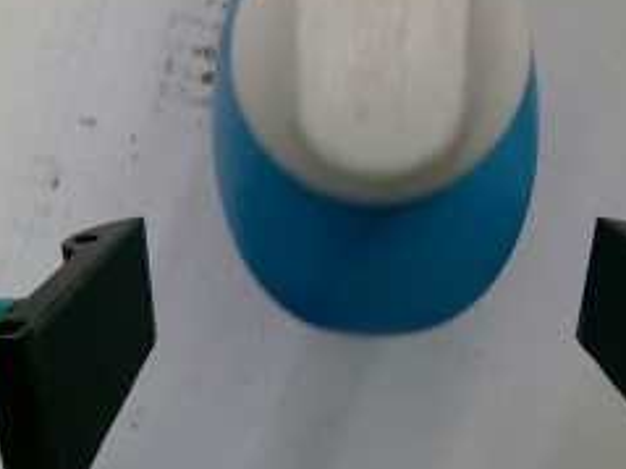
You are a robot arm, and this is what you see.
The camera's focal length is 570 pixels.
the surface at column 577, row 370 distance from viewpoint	23.7 centimeters
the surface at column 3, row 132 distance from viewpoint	26.3 centimeters
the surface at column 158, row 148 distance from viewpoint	25.7 centimeters
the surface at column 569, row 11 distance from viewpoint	24.8 centimeters
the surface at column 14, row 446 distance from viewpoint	7.2 centimeters
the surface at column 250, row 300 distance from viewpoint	24.9 centimeters
